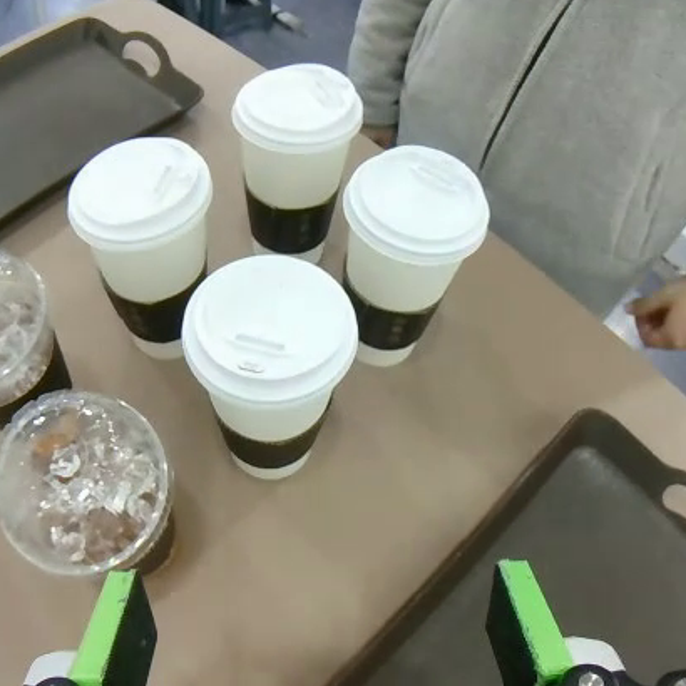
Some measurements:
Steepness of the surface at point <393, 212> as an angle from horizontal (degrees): 8
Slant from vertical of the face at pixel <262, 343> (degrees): 89
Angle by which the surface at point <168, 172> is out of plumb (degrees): 87
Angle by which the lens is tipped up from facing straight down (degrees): 32
